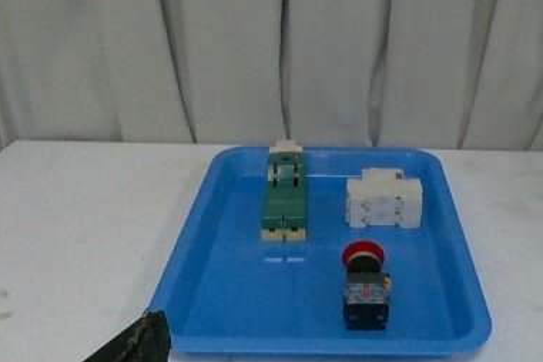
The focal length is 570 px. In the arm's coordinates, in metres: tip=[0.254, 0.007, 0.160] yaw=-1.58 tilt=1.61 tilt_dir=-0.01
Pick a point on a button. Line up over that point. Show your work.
Button: pixel (369, 287)
Where the gripper would land: below the picture
Offset right in the picture ~ 0.021 m
Offset up in the picture ~ 0.287 m
Picture right, in the arm's axes = (cos(yaw), sin(yaw)) = (cos(-1.58), sin(-1.58)) = (-0.009, -1.000)
Picture up, in the arm's axes = (-sin(yaw), cos(yaw)) = (1.000, -0.009)
Move = offset right * picture right + offset up * picture up = 0.021 * (-0.009, -1.000) + 0.287 * (1.000, -0.009) = (0.287, -0.024) m
Goal = tip + move = (0.254, 0.007) + (0.287, -0.024) = (0.541, -0.017) m
Distance to move = sqrt(0.287**2 + (-0.024)**2) = 0.288 m
Lined up before the move (within 0.02 m)? 0.288 >= 0.02, so no
